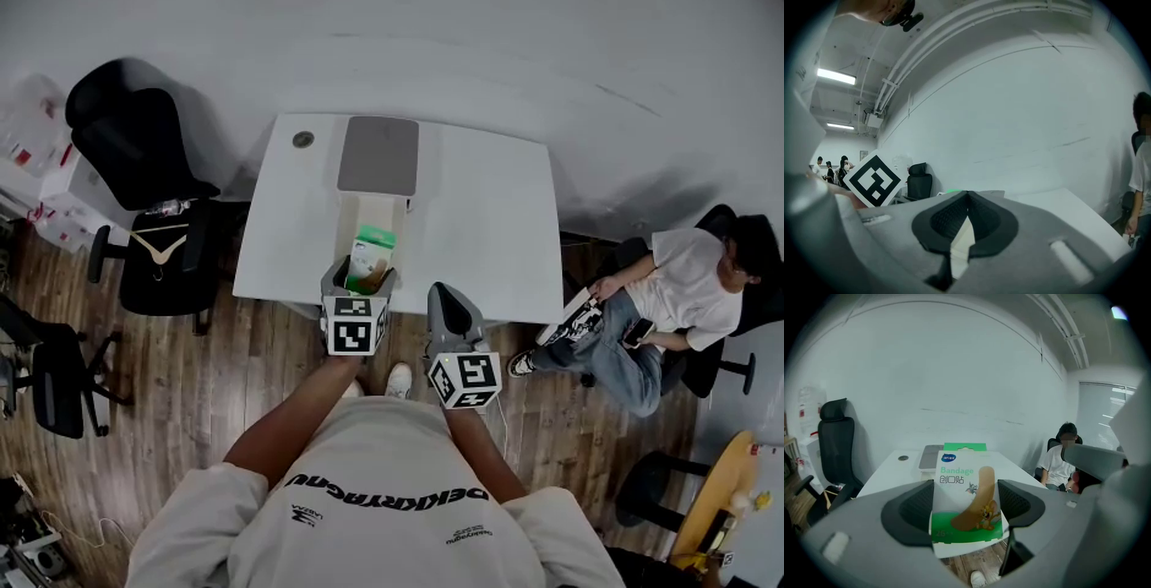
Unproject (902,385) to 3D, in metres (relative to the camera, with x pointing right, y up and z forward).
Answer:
(-0.434, 0.361, 0.434)

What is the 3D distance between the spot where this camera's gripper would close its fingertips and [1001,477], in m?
0.438

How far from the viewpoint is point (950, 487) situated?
0.078 m

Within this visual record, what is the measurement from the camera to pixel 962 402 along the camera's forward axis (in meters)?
0.603

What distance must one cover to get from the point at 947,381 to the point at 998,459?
69.8 cm

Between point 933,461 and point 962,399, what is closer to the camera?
point 933,461

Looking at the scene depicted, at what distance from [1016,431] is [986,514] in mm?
955

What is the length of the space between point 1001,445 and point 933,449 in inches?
25.75

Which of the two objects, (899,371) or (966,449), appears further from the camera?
(899,371)

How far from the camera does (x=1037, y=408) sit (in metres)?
0.891

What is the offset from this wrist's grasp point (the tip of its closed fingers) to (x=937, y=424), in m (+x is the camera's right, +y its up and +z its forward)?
(-0.219, 0.165, 0.486)

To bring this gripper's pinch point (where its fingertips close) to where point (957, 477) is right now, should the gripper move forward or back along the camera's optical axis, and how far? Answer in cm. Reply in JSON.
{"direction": "back", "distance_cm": 2.5}

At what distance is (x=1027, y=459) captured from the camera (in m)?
1.120

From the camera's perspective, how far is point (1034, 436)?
101.4 centimetres

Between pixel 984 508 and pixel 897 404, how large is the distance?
0.695m

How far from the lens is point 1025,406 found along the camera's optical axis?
31.85 inches

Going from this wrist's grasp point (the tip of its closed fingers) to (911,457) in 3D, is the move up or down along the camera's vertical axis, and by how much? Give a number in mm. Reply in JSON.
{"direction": "down", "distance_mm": 65}

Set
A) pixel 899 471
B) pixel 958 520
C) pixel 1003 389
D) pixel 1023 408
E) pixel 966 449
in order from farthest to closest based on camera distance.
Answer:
pixel 1023 408
pixel 1003 389
pixel 899 471
pixel 966 449
pixel 958 520

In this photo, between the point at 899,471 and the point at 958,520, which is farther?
the point at 899,471

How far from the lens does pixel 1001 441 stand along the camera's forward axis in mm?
825

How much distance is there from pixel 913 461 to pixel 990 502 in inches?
20.69

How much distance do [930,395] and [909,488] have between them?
0.608 metres

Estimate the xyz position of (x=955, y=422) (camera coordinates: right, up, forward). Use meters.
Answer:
(-0.087, 0.124, 0.634)

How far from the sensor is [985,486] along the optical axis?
0.272 ft

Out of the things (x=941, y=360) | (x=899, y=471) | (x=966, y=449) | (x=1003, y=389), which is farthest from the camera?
(x=1003, y=389)

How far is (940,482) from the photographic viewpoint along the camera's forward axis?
3.13 inches

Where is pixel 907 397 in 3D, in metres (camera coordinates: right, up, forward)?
(-0.394, 0.279, 0.476)
